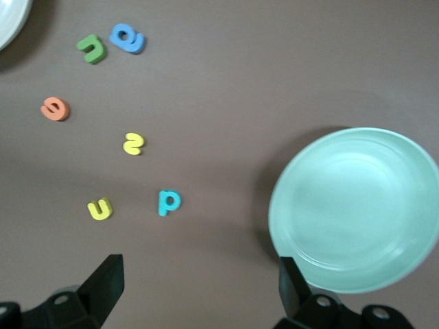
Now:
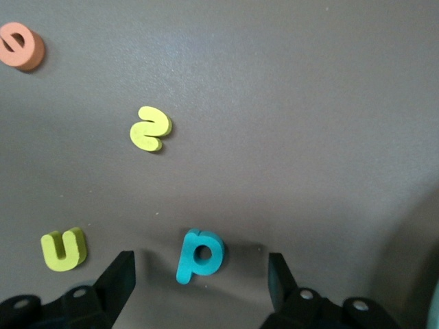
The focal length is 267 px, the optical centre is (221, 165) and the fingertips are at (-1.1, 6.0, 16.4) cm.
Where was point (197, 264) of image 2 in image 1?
[168, 205]
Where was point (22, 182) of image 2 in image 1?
[70, 179]
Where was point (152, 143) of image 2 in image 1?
[136, 151]
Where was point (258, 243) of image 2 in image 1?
[197, 191]
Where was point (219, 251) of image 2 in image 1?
[178, 198]
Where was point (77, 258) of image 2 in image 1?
[108, 212]
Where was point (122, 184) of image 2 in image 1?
[124, 172]
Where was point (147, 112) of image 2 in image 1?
[130, 135]
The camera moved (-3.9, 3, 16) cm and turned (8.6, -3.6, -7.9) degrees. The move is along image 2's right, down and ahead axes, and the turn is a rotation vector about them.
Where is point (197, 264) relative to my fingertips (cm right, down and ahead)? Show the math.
Match in image 1: (168, 205)
Lens distortion: small, but the point shifts too little to triangulate reliably
Estimated depth ≈ 15.4 cm
Right of the camera = (x − centre x) × depth / focal length = (197 − 221) × 15.4 / 267 = -1.4 cm
Down from the camera = (y − centre y) × depth / focal length = (264 − 165) × 15.4 / 267 = 5.7 cm
Offset = (right, down, depth) − fingertips = (-1.4, 5.7, 15.4) − (-1.1, 6.0, 16.4) = (-0.3, -0.3, -1.0) cm
Is that point where the fingertips would close? yes
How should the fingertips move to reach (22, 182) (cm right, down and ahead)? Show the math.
Match in image 1: (70, 179)
Lens distortion: small
Without the rotation = (70, 179) rotated by (-8.6, 3.6, 7.9) degrees = (86, 199)
Disparity in x = 86 − 22 = 64 px
Pixels from centre = 86 − 221 = -135 px
Depth = (focal length × move right − pixels from centre × move ahead) / disparity = (267 × (-3.9) − (-135) × 16) / 64 = (-1041.3 − (-2160)) / 64 = 1118.7 / 64 = 17.5 cm
Right of the camera ≈ -13.2 cm
Down from the camera ≈ 1.1 cm
Offset = (right, down, depth) − fingertips = (-13.2, 1.1, 17.5) − (-1.1, 6.0, 16.4) = (-12.1, -4.9, 1.1) cm
Is that point where the fingertips would close? no
